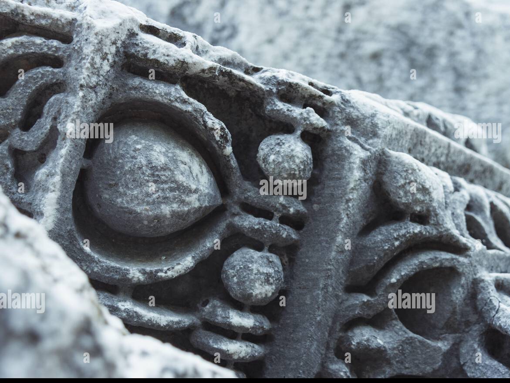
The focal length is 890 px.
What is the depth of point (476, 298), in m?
0.885
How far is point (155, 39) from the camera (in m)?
0.776
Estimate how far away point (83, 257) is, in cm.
73.9
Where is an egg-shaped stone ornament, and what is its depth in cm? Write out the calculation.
Location: (149, 181)
Opposite edges: (90, 168), (221, 198)
Apparent span = √((221 − 90)² + (198 − 168)²) = 134 px
Real span ≈ 11.5 cm
Depth = focal length × real span / apparent span = 890 × 11.5 / 134 = 76.4 cm
